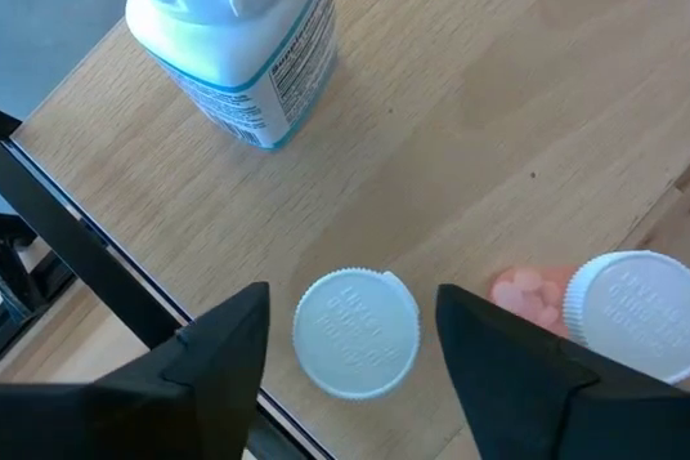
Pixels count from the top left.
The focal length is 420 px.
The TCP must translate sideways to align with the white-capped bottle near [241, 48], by 29 millimeters left.
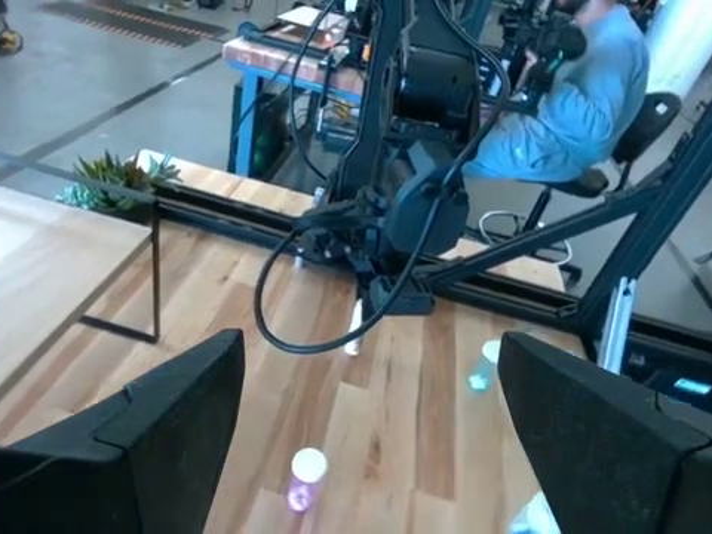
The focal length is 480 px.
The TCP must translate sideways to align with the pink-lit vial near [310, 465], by 33 millimeters left.
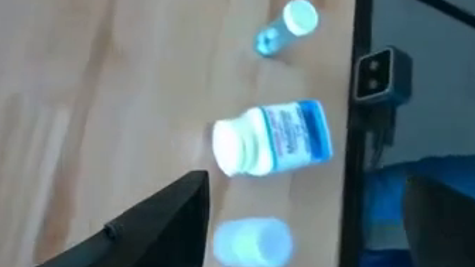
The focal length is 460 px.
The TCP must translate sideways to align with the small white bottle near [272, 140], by 12 millimeters left.
